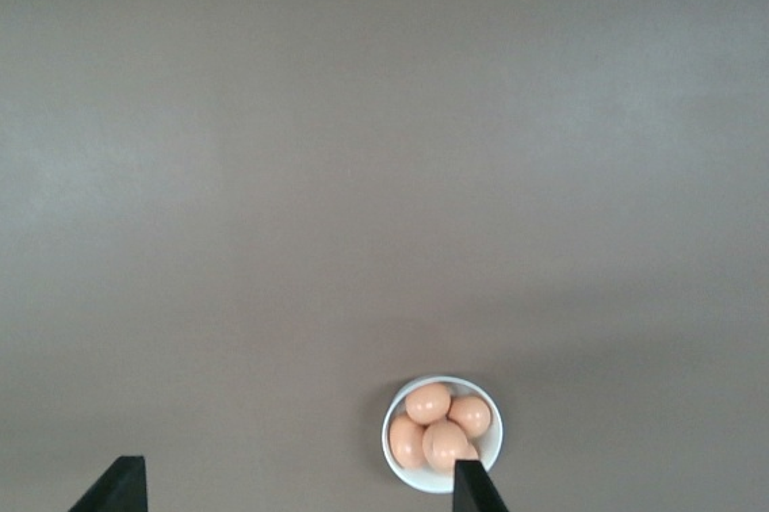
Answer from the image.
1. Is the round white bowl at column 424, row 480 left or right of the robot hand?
right
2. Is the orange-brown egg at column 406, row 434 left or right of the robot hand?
right
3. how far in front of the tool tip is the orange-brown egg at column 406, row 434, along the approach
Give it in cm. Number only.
33.3
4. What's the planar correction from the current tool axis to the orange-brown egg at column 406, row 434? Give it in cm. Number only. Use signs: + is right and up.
[8.0, -13.0]
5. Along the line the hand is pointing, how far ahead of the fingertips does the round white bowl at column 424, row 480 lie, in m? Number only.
0.333
